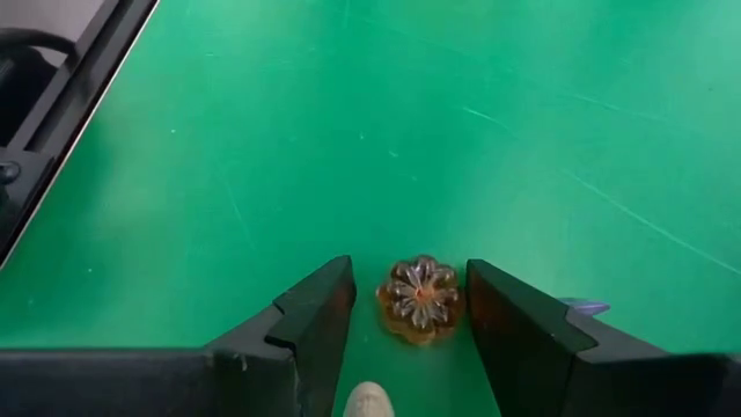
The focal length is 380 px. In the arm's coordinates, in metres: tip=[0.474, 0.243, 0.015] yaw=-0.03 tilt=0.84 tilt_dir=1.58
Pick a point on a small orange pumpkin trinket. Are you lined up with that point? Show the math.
Small orange pumpkin trinket: at (419, 299)
Spot straight below the gripper: (411, 274)
Offset right in the image ≈ 0.001 m
Offset up in the image ≈ -0.010 m
Image right, in the arm's axes = (cos(yaw), sin(yaw)) = (cos(-0.03), sin(-0.03)) = (1.000, -0.030)
Image up, in the arm's axes = (-sin(yaw), cos(yaw)) = (0.030, 1.000)
Move = offset right · image right + offset up · image up = 0.001 · (1.000, -0.030) + (-0.010) · (0.030, 1.000) = (0.001, -0.010) m
Target = tip + move = (0.474, 0.243) + (0.001, -0.010) = (0.475, 0.233) m
Distance to move = √(0.001² + (-0.010)²) = 0.010 m
Lined up (within 0.02 m)? 0.010 < 0.02, so yes
